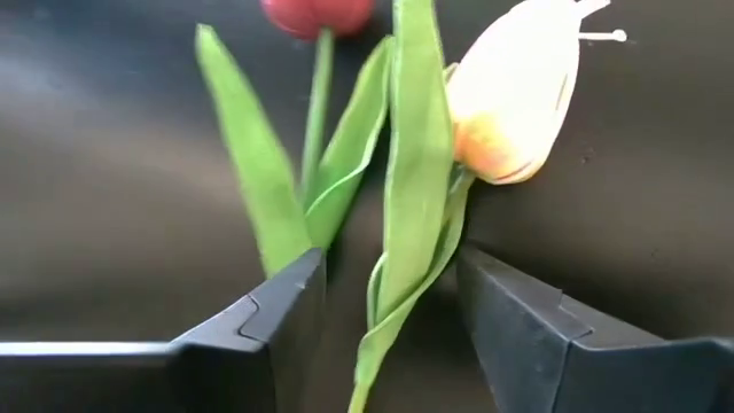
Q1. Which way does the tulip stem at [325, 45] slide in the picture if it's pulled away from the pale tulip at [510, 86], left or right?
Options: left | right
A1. left

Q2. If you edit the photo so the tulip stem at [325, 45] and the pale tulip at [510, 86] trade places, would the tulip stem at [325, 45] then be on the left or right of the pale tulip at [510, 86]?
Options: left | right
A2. right

